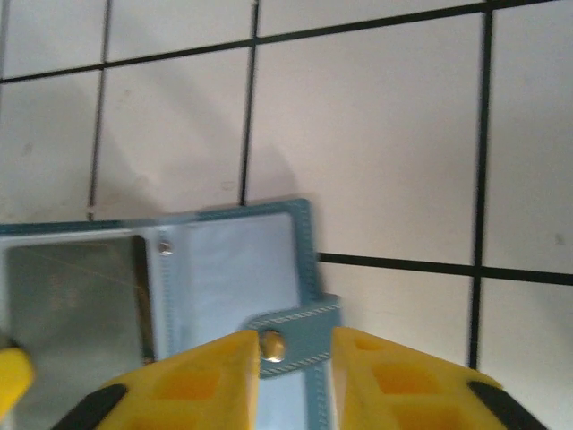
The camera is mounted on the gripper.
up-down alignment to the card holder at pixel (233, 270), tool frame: Down 0.9 inches.
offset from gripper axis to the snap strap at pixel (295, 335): Right 0.1 inches and down 1.1 inches.
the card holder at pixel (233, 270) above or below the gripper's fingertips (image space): Above.
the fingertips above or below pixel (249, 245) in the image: Below.
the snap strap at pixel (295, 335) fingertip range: 1.8 inches.
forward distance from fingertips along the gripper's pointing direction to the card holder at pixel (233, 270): 2.7 inches.
